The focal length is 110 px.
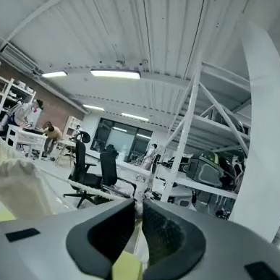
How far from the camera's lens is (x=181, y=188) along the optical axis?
45.16 inches

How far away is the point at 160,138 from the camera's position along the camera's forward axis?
513.1cm

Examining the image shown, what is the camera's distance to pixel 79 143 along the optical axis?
136.8 cm

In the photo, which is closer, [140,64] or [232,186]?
[232,186]

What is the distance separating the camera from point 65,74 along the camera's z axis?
8.182ft

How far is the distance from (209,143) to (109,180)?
1274 millimetres

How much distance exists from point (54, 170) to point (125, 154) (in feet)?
10.783

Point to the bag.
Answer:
[16, 175]

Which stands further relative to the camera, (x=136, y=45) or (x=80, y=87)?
(x=80, y=87)

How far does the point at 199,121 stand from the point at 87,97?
17.190 feet

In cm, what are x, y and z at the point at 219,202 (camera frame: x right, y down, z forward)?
(256.0, 196.4, 273.8)

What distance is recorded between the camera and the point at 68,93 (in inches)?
178.18

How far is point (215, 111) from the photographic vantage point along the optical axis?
74.8 centimetres

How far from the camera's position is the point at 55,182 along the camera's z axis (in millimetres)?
1801

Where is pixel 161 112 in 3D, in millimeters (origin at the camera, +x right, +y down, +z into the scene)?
(849, -1082, 4202)

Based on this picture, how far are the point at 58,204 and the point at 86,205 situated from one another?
0.451 m

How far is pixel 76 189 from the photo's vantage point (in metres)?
1.374
